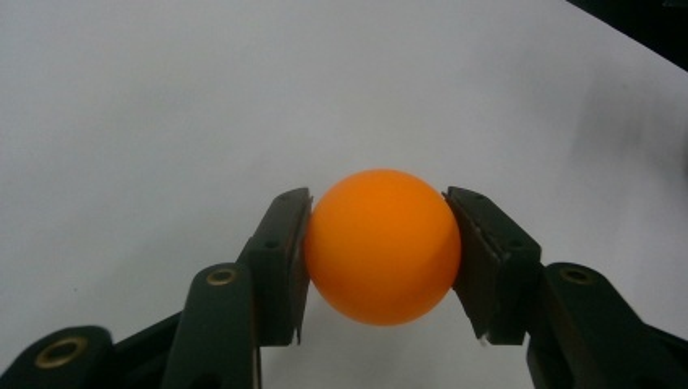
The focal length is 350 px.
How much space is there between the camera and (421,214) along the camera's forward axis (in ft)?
0.234

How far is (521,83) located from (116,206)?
266 mm

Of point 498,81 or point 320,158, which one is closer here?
point 320,158

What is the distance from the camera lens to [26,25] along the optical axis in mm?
179

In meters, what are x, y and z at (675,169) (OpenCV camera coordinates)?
(0.242, -0.019, 0.255)

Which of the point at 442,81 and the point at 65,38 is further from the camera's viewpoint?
the point at 442,81

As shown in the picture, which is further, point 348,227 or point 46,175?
point 46,175

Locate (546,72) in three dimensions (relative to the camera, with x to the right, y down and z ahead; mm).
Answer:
(157, -96, 273)

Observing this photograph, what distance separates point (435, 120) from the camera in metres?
0.216

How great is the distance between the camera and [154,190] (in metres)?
0.153

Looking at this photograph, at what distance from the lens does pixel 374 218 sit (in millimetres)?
69

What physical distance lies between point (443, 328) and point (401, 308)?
0.096 metres

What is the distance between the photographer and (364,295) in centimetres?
6.9

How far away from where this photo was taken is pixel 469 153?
0.209 m

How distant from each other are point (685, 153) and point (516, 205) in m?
0.182

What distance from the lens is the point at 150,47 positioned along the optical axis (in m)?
0.191

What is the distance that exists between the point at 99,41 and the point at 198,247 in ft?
0.428
